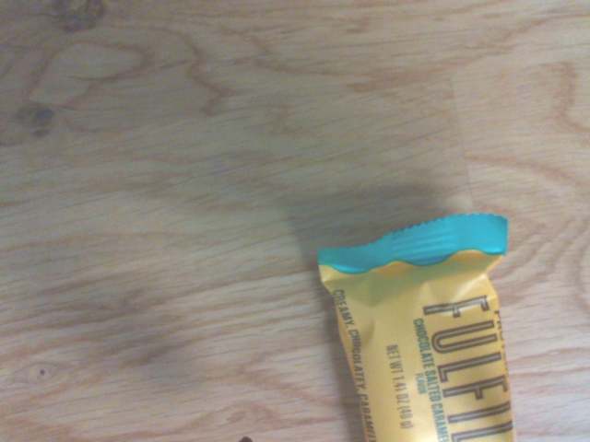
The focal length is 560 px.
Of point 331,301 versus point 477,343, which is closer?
point 477,343

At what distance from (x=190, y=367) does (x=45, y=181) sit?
0.251 ft

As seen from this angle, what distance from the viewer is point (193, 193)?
0.185 metres

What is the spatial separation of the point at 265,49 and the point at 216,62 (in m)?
0.017

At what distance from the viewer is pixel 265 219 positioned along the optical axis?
0.185 metres

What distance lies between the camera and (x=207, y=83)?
0.186 meters

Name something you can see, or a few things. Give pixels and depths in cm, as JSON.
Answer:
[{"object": "protein bar", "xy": [424, 341], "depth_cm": 15.8}, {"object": "wood grain", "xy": [184, 184], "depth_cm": 18.5}]

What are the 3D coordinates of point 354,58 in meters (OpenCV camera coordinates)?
(0.020, -0.053, 0.188)

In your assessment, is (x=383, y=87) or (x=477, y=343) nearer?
(x=477, y=343)

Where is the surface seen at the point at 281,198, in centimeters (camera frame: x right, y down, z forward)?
(-0.5, -0.6, 18.5)

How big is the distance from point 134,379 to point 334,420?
0.066 metres

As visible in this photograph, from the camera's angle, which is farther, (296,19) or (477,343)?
(296,19)

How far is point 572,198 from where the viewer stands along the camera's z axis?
18.8 cm

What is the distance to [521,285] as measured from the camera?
0.186m

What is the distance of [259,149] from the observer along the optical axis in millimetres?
186

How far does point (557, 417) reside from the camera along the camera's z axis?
0.606ft

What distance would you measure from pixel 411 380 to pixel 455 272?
0.109ft

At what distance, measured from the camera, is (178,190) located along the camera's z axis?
0.185 m
